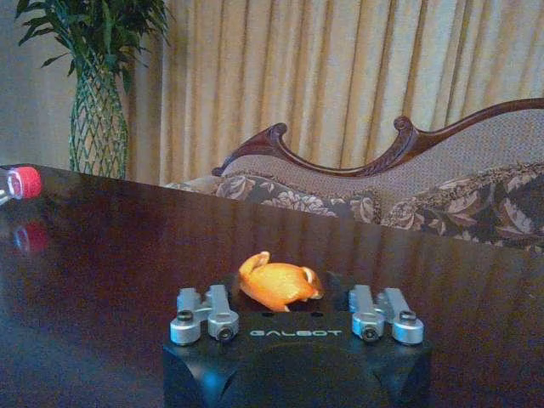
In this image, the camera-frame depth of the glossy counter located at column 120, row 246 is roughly 29 centimetres.
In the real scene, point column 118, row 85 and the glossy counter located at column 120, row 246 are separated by 252 centimetres, point to point.
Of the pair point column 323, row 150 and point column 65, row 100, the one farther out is point column 65, row 100.
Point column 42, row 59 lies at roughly 225 centimetres from the camera.
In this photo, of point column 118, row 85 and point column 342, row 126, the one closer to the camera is point column 342, row 126.
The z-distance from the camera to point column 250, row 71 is 217 centimetres.
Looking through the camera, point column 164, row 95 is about 238 centimetres away.
